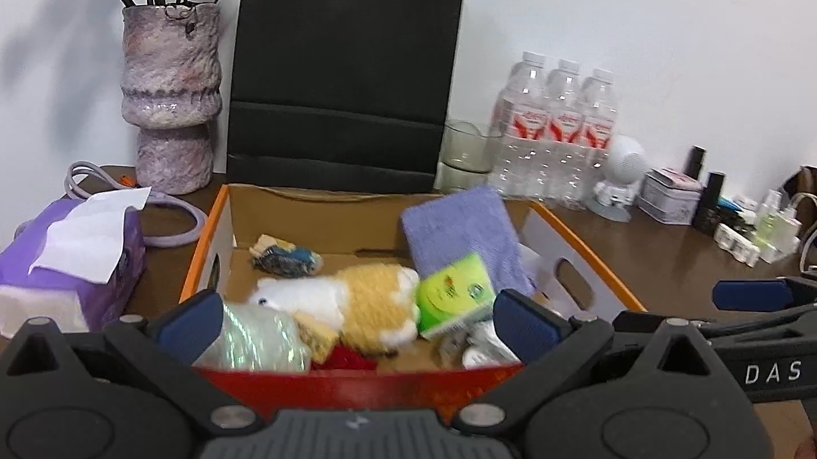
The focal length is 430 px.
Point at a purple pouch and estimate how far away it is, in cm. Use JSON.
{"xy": [18, 294], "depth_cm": 21.8}
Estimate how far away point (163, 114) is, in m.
0.45
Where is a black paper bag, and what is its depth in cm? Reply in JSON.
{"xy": [347, 43], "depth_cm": 45.5}
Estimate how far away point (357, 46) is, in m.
0.46
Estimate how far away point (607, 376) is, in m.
0.08
